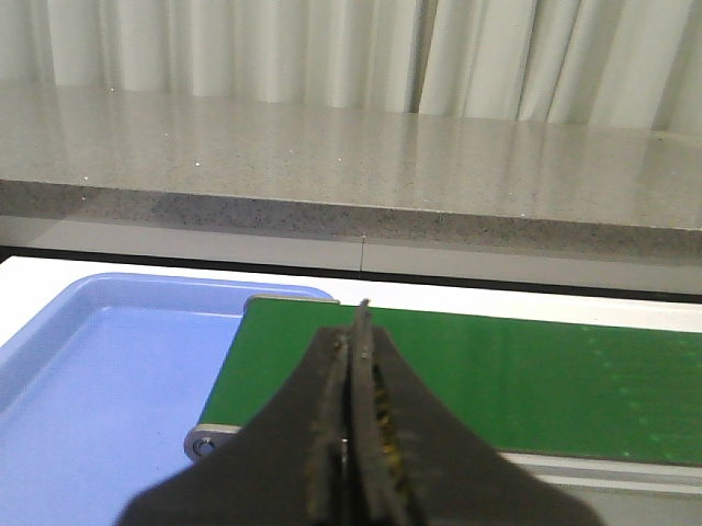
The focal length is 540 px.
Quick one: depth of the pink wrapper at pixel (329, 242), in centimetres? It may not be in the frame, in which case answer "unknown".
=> unknown
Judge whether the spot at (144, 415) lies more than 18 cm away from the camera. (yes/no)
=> Yes.
